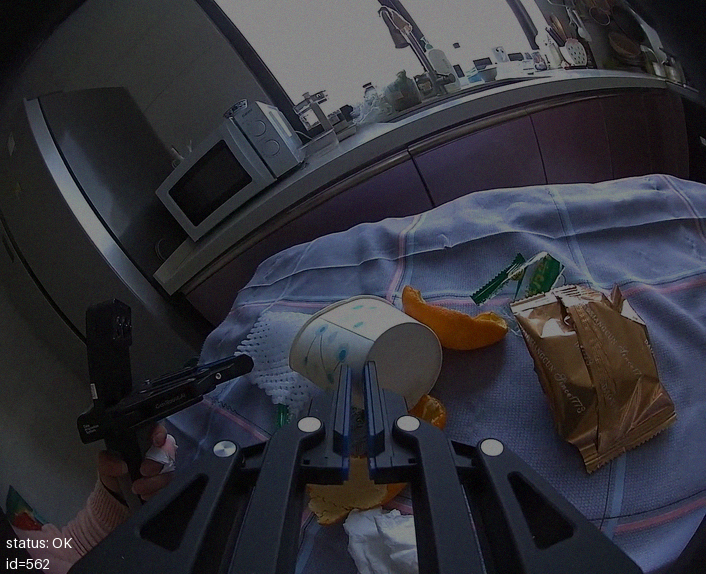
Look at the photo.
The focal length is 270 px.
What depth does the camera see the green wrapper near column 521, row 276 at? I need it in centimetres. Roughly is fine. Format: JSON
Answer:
{"answer_cm": 15}
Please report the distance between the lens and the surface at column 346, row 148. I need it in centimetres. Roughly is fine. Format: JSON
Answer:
{"answer_cm": 56}
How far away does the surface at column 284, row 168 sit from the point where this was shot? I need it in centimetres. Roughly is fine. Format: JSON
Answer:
{"answer_cm": 69}
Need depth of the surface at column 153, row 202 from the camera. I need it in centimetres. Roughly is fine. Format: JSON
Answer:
{"answer_cm": 71}
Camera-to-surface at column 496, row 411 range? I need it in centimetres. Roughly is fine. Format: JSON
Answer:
{"answer_cm": 13}
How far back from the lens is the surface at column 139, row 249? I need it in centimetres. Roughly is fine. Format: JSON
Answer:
{"answer_cm": 62}
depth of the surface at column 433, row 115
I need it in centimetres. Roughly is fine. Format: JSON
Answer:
{"answer_cm": 45}
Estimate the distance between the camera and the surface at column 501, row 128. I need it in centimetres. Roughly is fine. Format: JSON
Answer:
{"answer_cm": 46}
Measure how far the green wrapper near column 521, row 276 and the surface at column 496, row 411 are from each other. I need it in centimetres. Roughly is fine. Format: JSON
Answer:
{"answer_cm": 9}
